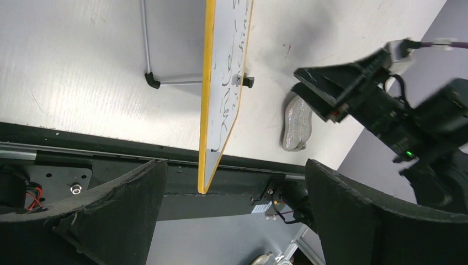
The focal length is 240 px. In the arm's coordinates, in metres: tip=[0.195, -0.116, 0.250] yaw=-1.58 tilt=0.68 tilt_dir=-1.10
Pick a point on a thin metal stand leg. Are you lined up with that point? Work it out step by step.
Thin metal stand leg: at (182, 83)
Going straight down, the gripper lands at: (132, 69)
Gap right in the picture ≈ 0.063 m
Gap up in the picture ≈ -0.031 m
Picture right, in the arm's axes = (cos(yaw), sin(yaw)) = (cos(-1.58), sin(-1.58)) = (-0.009, -1.000)
Picture up, in the arm's axes = (-sin(yaw), cos(yaw)) = (1.000, -0.009)
Move = gap right * picture right + gap up * picture up = 0.063 * (-0.009, -1.000) + (-0.031) * (1.000, -0.009) = (-0.032, -0.063) m
Goal = tip + move = (0.195, -0.116) + (-0.032, -0.063) = (0.163, -0.179) m
Distance to move = sqrt((-0.032)^2 + (-0.063)^2) = 0.071 m
Lined up (within 0.02 m)? 0.071 >= 0.02, so no
